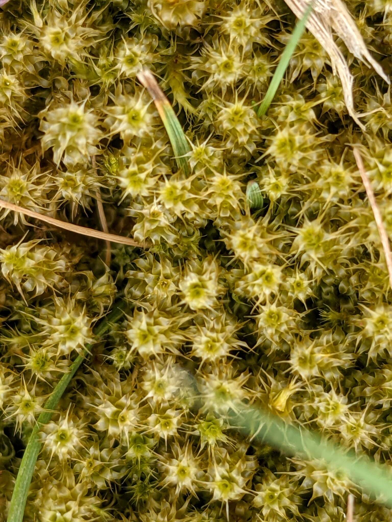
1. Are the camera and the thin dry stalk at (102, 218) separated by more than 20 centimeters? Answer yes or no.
No.
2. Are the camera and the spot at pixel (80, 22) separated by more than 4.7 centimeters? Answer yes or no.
Yes.
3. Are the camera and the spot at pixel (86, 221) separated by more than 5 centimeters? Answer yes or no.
Yes.
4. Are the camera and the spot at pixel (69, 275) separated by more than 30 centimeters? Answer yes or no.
No.
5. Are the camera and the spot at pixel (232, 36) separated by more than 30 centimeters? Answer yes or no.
No.
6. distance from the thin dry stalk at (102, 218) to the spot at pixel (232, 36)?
0.037 meters.
